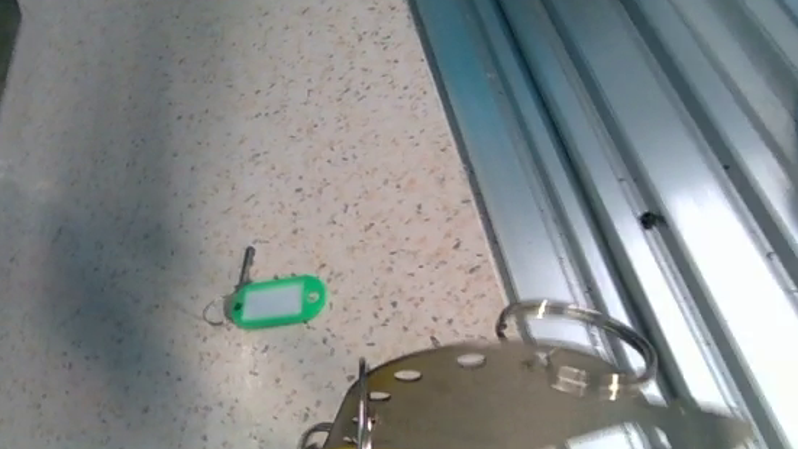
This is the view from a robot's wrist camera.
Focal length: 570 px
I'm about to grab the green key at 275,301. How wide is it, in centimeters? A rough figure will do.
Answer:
~2cm
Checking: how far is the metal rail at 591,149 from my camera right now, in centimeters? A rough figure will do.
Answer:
~23cm
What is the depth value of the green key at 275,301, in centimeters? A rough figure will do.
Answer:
~26cm
